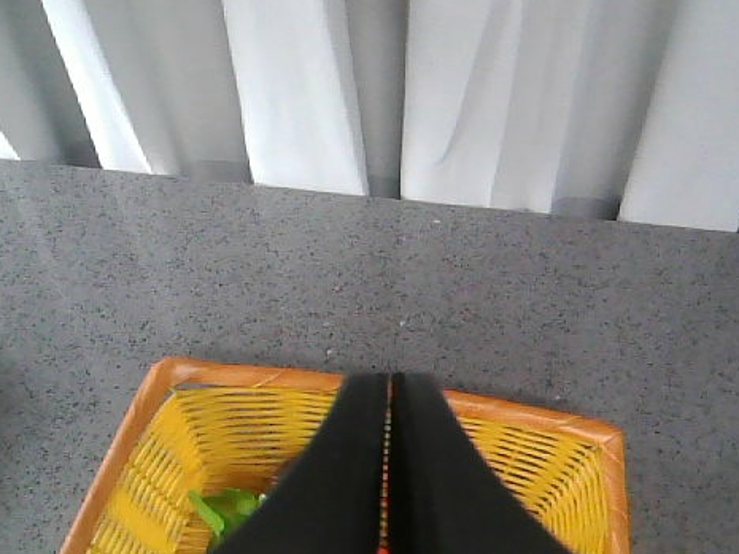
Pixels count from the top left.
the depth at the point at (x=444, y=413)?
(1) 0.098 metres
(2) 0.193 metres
(1)
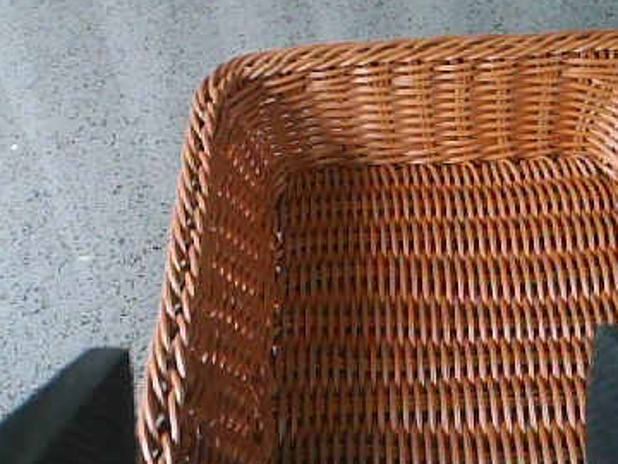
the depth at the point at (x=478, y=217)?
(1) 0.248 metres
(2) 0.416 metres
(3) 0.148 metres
(2)
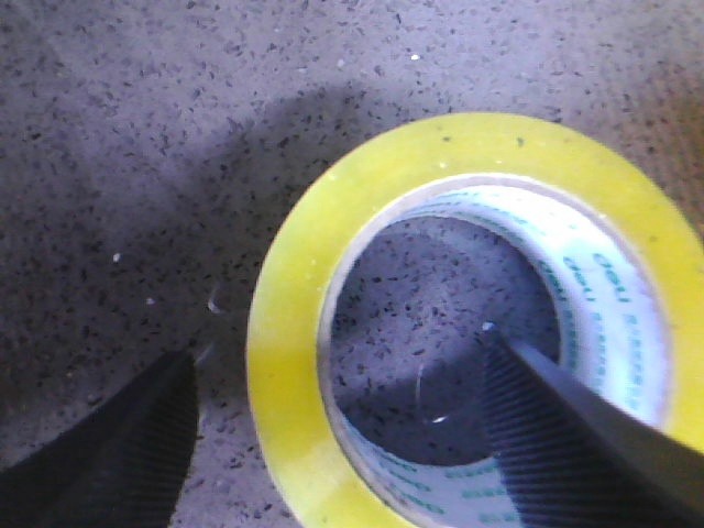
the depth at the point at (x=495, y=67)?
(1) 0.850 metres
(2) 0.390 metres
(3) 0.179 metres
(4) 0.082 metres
(3)
